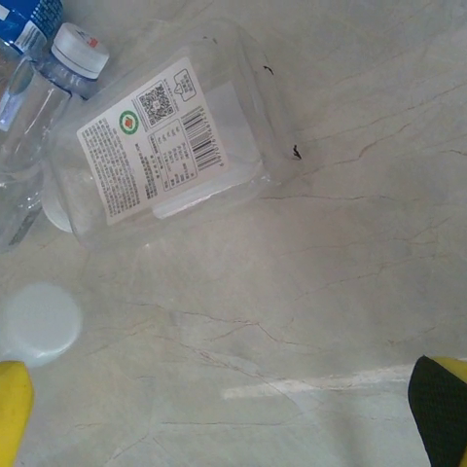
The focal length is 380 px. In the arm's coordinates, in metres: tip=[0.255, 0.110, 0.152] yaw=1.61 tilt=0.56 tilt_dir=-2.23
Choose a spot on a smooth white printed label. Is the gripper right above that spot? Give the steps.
Smooth white printed label: pixel (156, 141)
Going straight down, the gripper lands at: (326, 270)
Offset right in the image ≈ -0.078 m
Offset up in the image ≈ 0.071 m
Image right, in the arm's axes = (cos(yaw), sin(yaw)) = (cos(1.61), sin(1.61)) = (-0.039, 0.999)
Image up, in the arm's axes = (-sin(yaw), cos(yaw)) = (-0.999, -0.039)
Move = offset right × image right + offset up × image up = -0.078 × (-0.039, 0.999) + 0.071 × (-0.999, -0.039) = (-0.068, -0.081) m
New position = tip + move = (0.255, 0.110) + (-0.068, -0.081) = (0.187, 0.029) m
Distance to move = √((-0.068)² + (-0.081)²) = 0.106 m
Lined up (within 0.02 m)? 0.106 ≥ 0.02, so no
